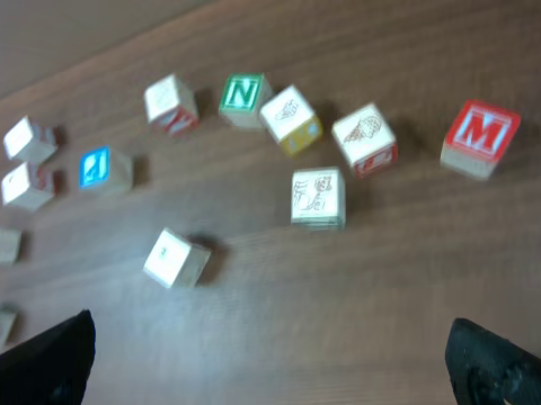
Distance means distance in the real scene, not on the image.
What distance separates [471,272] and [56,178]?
1.217 feet

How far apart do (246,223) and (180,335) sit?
0.320ft

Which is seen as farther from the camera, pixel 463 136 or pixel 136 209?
pixel 136 209

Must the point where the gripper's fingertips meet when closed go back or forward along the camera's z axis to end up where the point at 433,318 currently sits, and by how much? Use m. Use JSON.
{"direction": "forward", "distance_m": 0.123}

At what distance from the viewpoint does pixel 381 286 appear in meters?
0.233

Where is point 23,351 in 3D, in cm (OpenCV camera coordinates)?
(-4.9, 2.9, 7.1)

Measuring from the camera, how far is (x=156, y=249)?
10.44 inches

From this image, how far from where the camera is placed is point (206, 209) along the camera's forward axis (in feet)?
0.960

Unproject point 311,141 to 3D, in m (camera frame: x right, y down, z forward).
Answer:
(0.031, -0.046, 0.272)

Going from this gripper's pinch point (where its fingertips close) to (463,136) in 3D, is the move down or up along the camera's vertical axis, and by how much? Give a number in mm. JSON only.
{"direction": "up", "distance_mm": 73}

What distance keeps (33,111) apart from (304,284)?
363 mm

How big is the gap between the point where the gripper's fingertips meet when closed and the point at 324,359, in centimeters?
15.8

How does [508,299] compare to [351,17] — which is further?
[351,17]

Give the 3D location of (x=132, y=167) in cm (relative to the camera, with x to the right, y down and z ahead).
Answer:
(-12.5, -3.2, 33.1)

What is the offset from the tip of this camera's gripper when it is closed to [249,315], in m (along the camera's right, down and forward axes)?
(-0.014, 0.045, 0.164)

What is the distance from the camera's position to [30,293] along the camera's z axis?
33.8 centimetres

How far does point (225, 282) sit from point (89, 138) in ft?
0.694

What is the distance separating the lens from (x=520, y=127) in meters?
0.227

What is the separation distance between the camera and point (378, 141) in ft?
0.740

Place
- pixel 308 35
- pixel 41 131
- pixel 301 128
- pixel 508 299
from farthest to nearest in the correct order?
1. pixel 41 131
2. pixel 308 35
3. pixel 301 128
4. pixel 508 299

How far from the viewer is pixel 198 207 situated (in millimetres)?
296

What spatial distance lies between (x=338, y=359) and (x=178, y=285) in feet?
0.395

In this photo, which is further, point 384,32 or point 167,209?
point 167,209

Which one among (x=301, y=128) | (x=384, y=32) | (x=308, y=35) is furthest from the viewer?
(x=308, y=35)

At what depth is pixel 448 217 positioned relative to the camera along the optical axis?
0.751ft

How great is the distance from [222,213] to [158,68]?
0.168 m

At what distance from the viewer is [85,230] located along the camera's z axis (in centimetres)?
33.4
